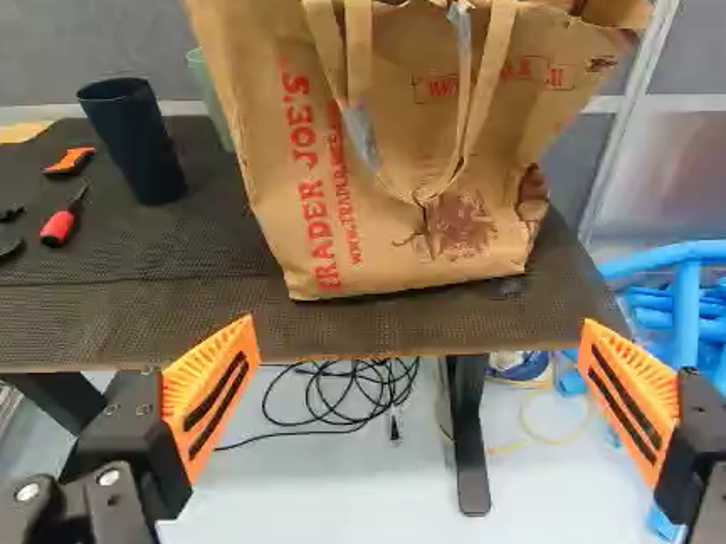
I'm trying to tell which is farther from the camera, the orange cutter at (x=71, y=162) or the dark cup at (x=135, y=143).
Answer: orange cutter
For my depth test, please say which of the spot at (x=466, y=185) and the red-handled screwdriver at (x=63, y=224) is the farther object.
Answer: red-handled screwdriver at (x=63, y=224)
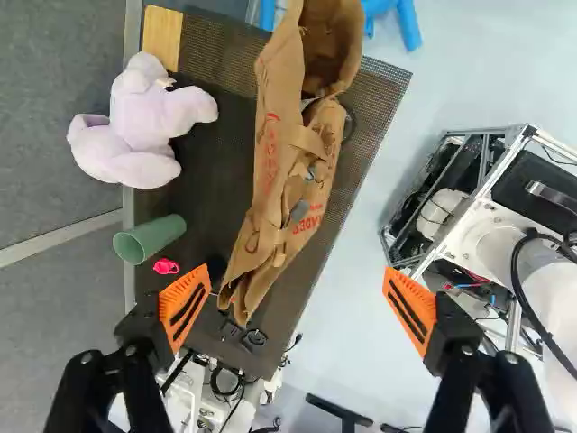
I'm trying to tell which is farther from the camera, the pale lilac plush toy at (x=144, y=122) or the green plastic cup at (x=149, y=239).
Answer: green plastic cup
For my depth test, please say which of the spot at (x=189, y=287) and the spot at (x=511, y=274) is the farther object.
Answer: spot at (x=511, y=274)
